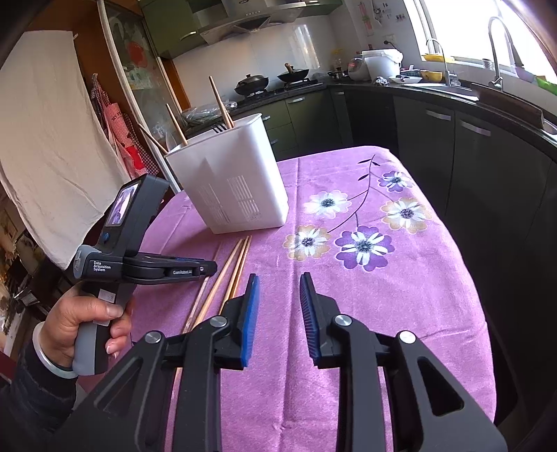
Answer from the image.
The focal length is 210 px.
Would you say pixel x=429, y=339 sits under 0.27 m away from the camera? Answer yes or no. Yes
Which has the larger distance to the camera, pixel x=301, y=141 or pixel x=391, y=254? Pixel x=301, y=141
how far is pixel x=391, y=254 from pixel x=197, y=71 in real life 2.373 m
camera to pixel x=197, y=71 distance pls 1.643 m
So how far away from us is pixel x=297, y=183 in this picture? 0.403 m
